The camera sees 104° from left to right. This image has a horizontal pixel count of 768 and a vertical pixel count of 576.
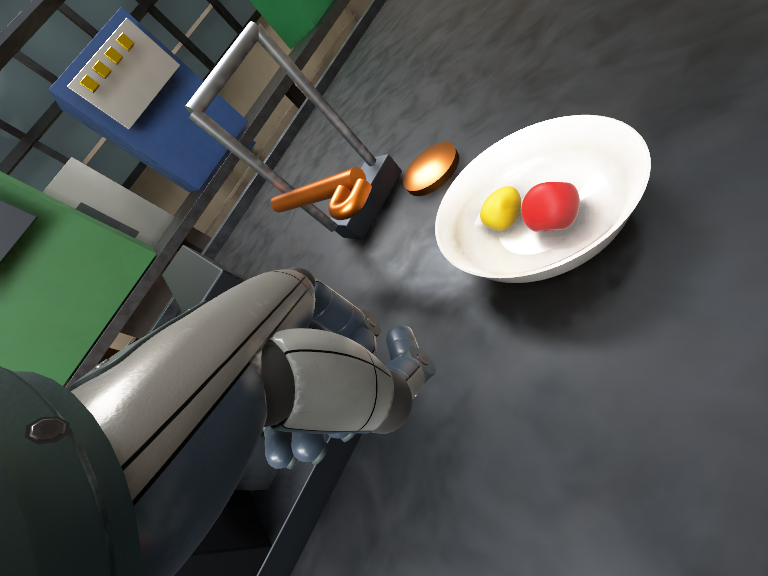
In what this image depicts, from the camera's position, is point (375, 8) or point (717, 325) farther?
point (375, 8)

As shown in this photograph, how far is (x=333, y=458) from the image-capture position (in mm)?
292

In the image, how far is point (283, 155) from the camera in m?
1.07

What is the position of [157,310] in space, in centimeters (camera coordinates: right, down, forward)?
(-160.0, 15.9, 213.1)

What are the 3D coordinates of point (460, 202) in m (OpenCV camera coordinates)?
(0.084, -0.094, 0.330)

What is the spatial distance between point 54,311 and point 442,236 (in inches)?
81.44

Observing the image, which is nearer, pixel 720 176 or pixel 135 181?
pixel 720 176

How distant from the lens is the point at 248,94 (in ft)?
9.44

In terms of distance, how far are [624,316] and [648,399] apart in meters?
0.06

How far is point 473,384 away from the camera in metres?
0.26

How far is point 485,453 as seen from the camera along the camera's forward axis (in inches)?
9.17

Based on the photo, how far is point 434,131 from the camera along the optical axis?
1.654 feet

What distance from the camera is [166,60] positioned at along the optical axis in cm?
159.4

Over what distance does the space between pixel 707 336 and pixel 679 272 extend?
1.87 inches

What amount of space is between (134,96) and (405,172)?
6.133 feet

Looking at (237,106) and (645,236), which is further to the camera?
(237,106)

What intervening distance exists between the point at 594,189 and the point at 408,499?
31.0 centimetres

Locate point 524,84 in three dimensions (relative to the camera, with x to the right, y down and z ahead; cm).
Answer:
(19.3, -27.9, 41.4)

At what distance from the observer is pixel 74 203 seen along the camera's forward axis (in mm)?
1771

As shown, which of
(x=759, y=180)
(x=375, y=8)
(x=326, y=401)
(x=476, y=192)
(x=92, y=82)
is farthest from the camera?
(x=92, y=82)

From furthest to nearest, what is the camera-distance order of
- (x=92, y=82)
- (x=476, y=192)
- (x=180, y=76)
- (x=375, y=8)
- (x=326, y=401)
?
(x=180, y=76), (x=92, y=82), (x=375, y=8), (x=476, y=192), (x=326, y=401)

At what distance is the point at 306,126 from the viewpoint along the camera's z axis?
105.9 centimetres

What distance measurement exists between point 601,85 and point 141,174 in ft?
10.51
